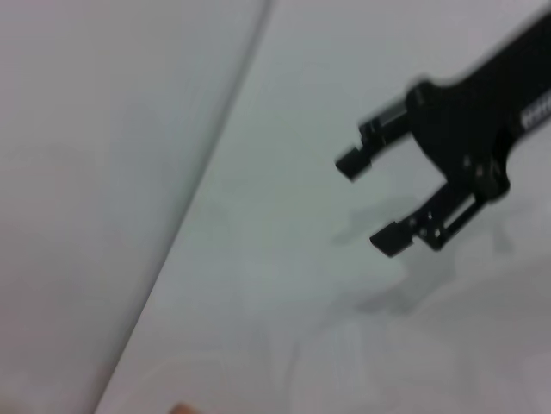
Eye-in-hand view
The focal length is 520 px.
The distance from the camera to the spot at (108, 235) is 49 cm.
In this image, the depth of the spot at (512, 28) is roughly 50 cm.
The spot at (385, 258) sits 42 cm from the camera.
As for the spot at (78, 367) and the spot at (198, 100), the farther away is the spot at (198, 100).
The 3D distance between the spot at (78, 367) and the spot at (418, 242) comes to 31 cm.
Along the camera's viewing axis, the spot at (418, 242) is 42 cm out.
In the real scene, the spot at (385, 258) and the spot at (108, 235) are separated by 25 cm, point to point.
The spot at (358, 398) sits 37 cm from the camera.
